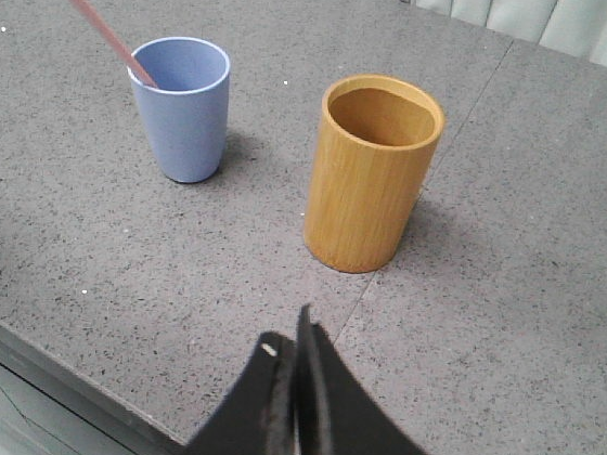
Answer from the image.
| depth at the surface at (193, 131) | 418 mm |
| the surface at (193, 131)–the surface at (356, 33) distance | 348 mm |
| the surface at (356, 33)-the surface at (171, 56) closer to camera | the surface at (171, 56) |
